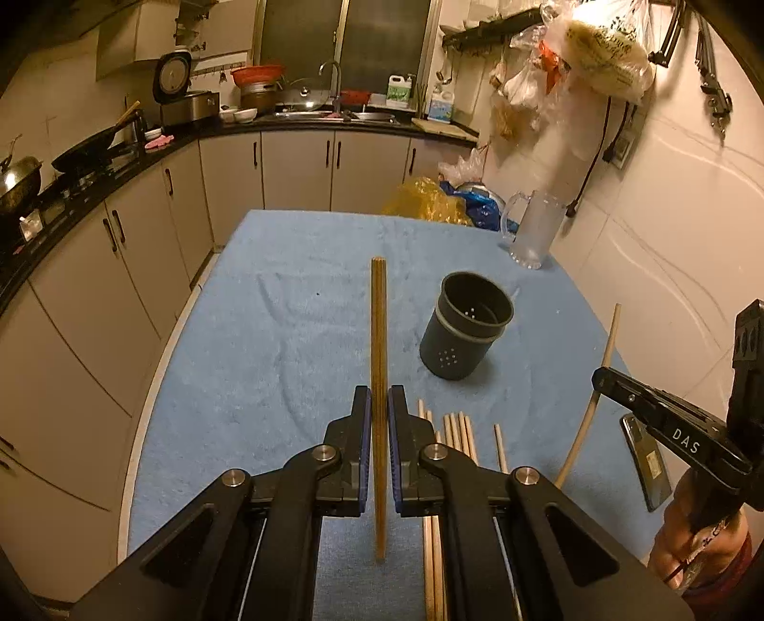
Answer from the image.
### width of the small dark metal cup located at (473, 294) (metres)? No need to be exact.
0.07 metres

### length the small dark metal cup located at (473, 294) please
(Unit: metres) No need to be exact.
0.12 metres

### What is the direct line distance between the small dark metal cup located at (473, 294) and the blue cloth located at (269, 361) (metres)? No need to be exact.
0.24 metres

